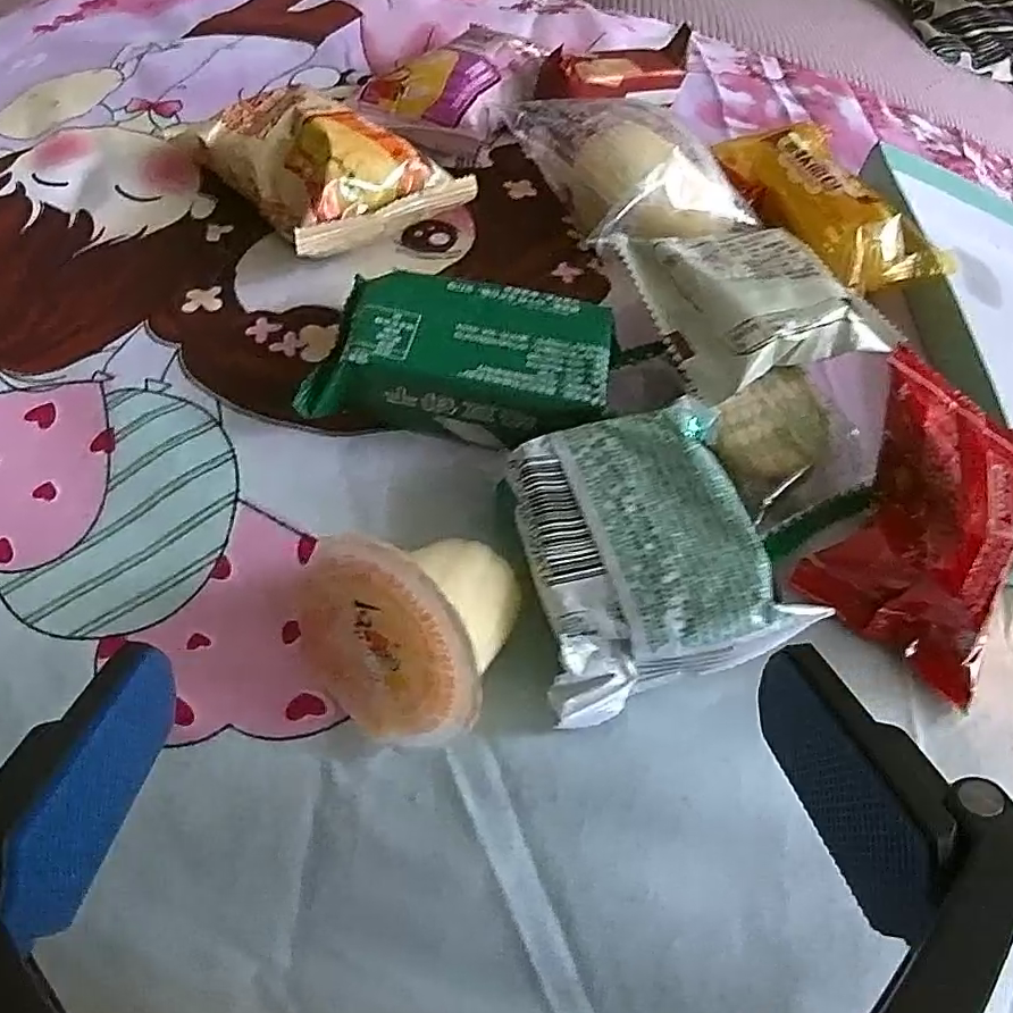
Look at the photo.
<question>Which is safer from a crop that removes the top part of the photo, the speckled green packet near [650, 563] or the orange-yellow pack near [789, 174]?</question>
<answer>the speckled green packet</answer>
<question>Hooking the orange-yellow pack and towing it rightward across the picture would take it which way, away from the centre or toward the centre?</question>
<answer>away from the centre</answer>
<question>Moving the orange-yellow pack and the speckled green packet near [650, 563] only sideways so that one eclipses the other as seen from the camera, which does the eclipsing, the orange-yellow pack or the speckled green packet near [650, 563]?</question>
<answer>the speckled green packet</answer>
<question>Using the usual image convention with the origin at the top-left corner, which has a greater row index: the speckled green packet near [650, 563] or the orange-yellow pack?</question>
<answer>the speckled green packet</answer>
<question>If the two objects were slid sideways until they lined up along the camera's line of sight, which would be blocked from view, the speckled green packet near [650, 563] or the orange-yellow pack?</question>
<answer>the orange-yellow pack</answer>
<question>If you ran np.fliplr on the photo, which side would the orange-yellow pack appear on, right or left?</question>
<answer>left</answer>
